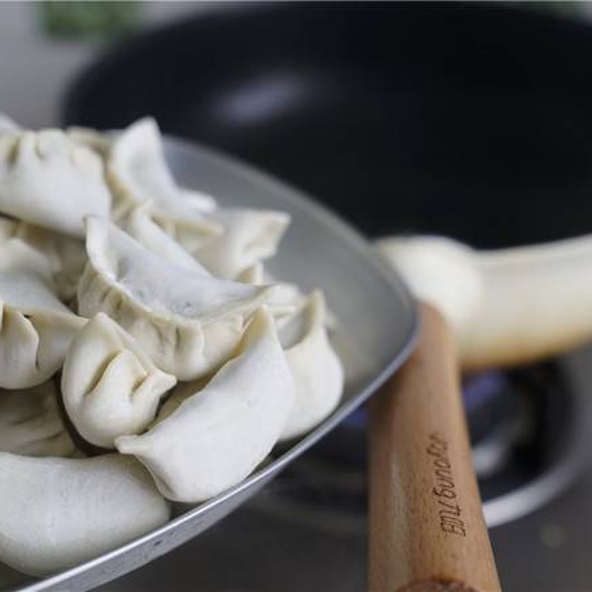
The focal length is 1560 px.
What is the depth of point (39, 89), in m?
1.077
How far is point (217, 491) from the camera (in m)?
0.511
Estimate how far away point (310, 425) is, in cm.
55.4
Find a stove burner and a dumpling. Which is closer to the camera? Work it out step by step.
Stove burner: pixel (498, 443), depth ≈ 81.2 cm
Dumpling: pixel (58, 507), depth ≈ 50.6 cm
Depths: 50.6 < 81.2
Closer to the camera: dumpling
